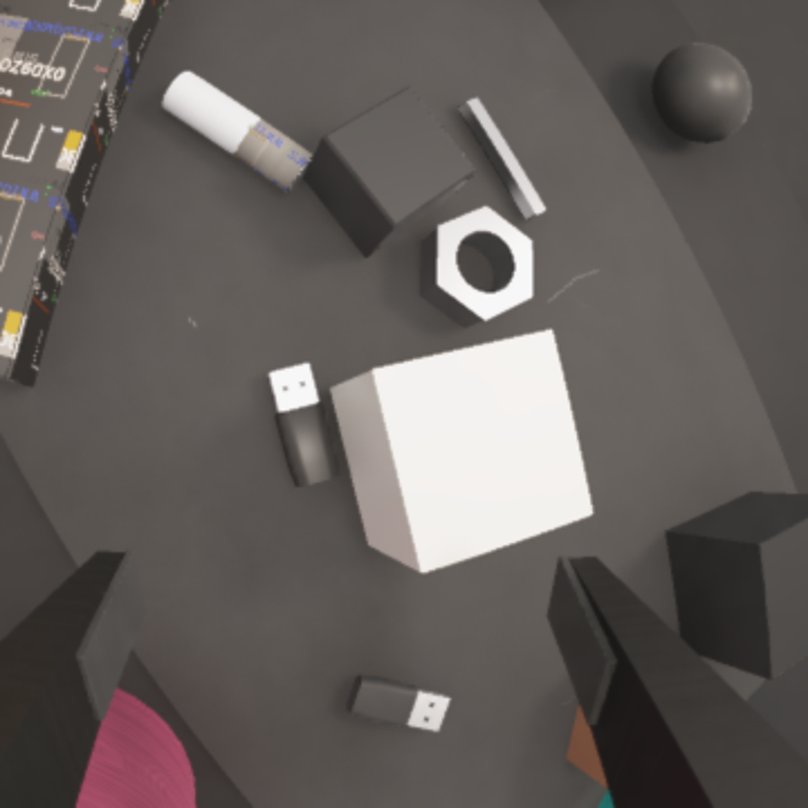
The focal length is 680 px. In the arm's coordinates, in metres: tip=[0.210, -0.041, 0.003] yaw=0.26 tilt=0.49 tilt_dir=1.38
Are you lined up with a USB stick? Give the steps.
USB stick: at (304, 427)
Going straight down, the gripper lands at: (281, 531)
Offset right in the picture ≈ 0.005 m
Offset up in the picture ≈ 0.031 m
Picture right, in the arm's axes = (cos(yaw), sin(yaw)) = (cos(0.26), sin(0.26)) = (0.966, 0.257)
Picture up, in the arm's axes = (-sin(yaw), cos(yaw)) = (-0.257, 0.966)
Move = offset right × picture right + offset up × picture up = 0.005 × (0.966, 0.257) + 0.031 × (-0.257, 0.966) = (-0.003, 0.031) m
New position = tip + move = (0.210, -0.041) + (-0.003, 0.031) = (0.207, -0.010) m
Length of the move = √((-0.003)² + 0.031²) = 0.031 m
Lined up (within 0.02 m)? 0.031 ≥ 0.02, so no
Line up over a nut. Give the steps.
Nut: at (499, 254)
Going straight down, the gripper lands at: (281, 531)
Offset right in the picture ≈ 0.069 m
Offset up in the picture ≈ 0.088 m
Picture right, in the arm's axes = (cos(yaw), sin(yaw)) = (cos(0.26), sin(0.26)) = (0.966, 0.257)
Picture up, in the arm's axes = (-sin(yaw), cos(yaw)) = (-0.257, 0.966)
Move = offset right × picture right + offset up × picture up = 0.069 × (0.966, 0.257) + 0.088 × (-0.257, 0.966) = (0.044, 0.103) m
New position = tip + move = (0.210, -0.041) + (0.044, 0.103) = (0.254, 0.062) m
Length of the move = √(0.044² + 0.103²) = 0.112 m
Lined up before moving (within 0.02 m)? 0.112 ≥ 0.02, so no
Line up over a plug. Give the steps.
Plug: at (396, 703)
Going straight down, the gripper lands at: (281, 531)
Offset right in the picture ≈ 0.035 m
Offset up in the picture ≈ -0.056 m
Picture right, in the arm's axes = (cos(yaw), sin(yaw)) = (cos(0.26), sin(0.26)) = (0.966, 0.257)
Picture up, in the arm's axes = (-sin(yaw), cos(yaw)) = (-0.257, 0.966)
Move = offset right × picture right + offset up × picture up = 0.035 × (0.966, 0.257) + (-0.056) × (-0.257, 0.966) = (0.048, -0.045) m
New position = tip + move = (0.210, -0.041) + (0.048, -0.045) = (0.258, -0.086) m
Length of the move = √(0.048² + (-0.045)²) = 0.066 m
Lined up before moving (within 0.02 m)? 0.066 ≥ 0.02, so no
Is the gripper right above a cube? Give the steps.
Cube: at (463, 452)
Going straight down, the gripper lands at: (281, 531)
Offset right in the picture ≈ 0.037 m
Offset up in the picture ≈ 0.024 m
Picture right, in the arm's axes = (cos(yaw), sin(yaw)) = (cos(0.26), sin(0.26)) = (0.966, 0.257)
Picture up, in the arm's axes = (-sin(yaw), cos(yaw)) = (-0.257, 0.966)
Move = offset right × picture right + offset up × picture up = 0.037 × (0.966, 0.257) + 0.024 × (-0.257, 0.966) = (0.030, 0.033) m
New position = tip + move = (0.210, -0.041) + (0.030, 0.033) = (0.240, -0.008) m
Length of the move = √(0.030² + 0.033²) = 0.045 m
Lined up (within 0.02 m)? 0.045 ≥ 0.02, so no
